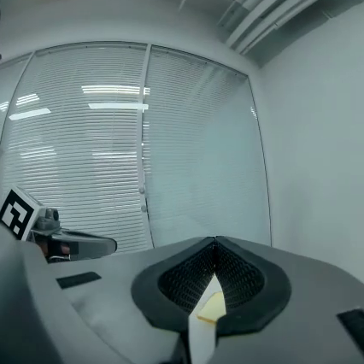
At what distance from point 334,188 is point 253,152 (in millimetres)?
728

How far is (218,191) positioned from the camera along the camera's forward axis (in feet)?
2.911

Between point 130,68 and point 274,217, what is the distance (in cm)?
173.5

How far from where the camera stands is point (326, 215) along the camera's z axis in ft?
1.904

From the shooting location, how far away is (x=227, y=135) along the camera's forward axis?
3.045ft

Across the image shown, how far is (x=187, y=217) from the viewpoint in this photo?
826mm

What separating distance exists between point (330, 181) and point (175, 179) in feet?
3.712

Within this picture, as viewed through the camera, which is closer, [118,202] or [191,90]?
[118,202]

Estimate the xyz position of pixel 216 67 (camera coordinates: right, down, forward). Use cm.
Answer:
(26.7, -109.3, 93.9)

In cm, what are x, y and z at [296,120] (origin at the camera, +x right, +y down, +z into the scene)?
(97.9, -55.6, 77.0)

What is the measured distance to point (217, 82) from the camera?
3.048 ft

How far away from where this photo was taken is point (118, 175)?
728mm

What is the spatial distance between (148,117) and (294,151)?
3.947 ft

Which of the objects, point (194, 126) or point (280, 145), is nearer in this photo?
point (194, 126)

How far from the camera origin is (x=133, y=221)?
0.735 meters

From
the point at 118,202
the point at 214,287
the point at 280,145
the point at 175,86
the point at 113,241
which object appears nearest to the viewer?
the point at 113,241

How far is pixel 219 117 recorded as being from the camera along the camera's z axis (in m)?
0.919
